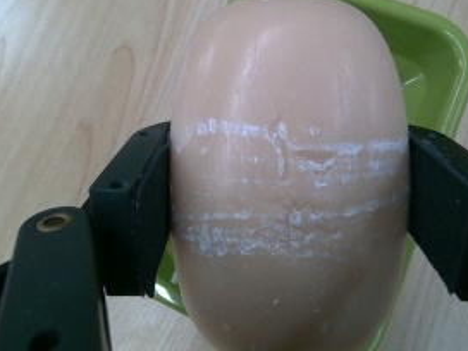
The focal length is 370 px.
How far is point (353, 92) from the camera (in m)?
0.075
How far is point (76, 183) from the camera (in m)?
0.170
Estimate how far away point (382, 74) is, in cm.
8.0
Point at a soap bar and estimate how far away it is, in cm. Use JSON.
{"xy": [288, 171], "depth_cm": 7.0}
